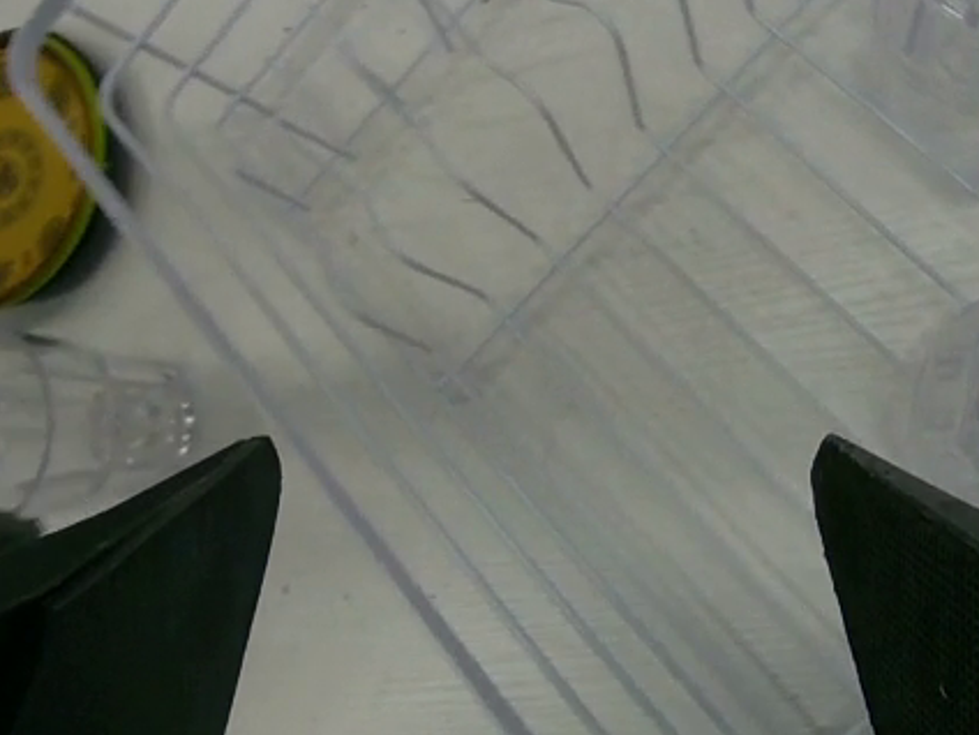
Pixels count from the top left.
how far till the fingertips are even with the dish rack near <541, 188>
Measure in cm. Number only.
Answer: 20.7
